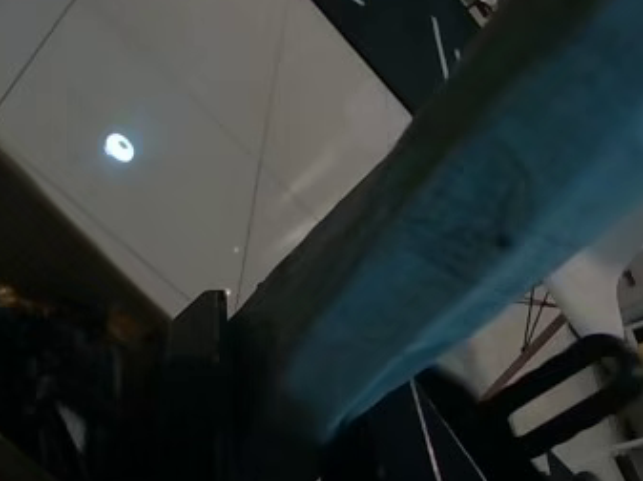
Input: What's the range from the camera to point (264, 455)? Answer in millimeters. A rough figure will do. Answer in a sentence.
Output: From where the picture was taken, point (264, 455) is about 83 mm away.
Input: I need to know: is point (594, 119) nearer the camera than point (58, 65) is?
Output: Yes
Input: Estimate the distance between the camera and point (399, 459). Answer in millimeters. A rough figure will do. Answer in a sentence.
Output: The depth at point (399, 459) is 73 mm.
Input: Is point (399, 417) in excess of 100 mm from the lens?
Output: No
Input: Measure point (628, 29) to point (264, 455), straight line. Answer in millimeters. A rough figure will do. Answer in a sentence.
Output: The vector from point (628, 29) to point (264, 455) has a length of 56 mm.
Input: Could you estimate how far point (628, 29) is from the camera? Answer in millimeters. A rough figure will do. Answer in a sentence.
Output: The distance from the camera to point (628, 29) is 79 mm.
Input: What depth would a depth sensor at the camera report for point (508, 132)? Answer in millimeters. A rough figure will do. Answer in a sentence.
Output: The range from the camera to point (508, 132) is 88 mm.
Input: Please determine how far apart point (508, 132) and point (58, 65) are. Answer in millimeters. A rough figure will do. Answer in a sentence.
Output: A string stretched from point (508, 132) to point (58, 65) would measure 1198 mm.
